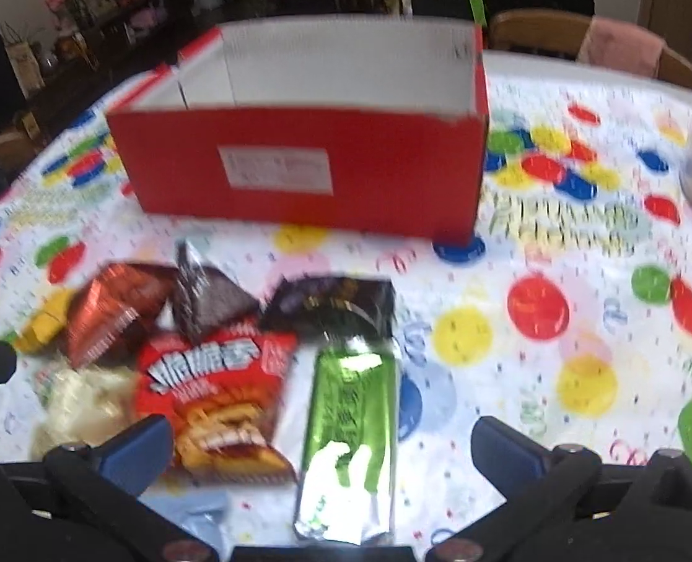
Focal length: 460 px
lens-to-pink cloth at (619, 46) distance: 68.2 centimetres
distance point (441, 449) to the red box at (305, 174): 19.9 centimetres
closer: the red chip bag at (217, 397) or point (359, 234): The red chip bag at (217, 397)
the red box at (305, 174) observed depth: 31.3 centimetres
point (132, 272) depth: 25.0 centimetres
the red chip bag at (217, 397) to the pink cloth at (619, 46) straight line: 90.4 centimetres
lens-to-shiny green packet at (346, 440) distance: 21.5 centimetres
farther from lens, point (657, 426) or point (217, 10): Point (217, 10)
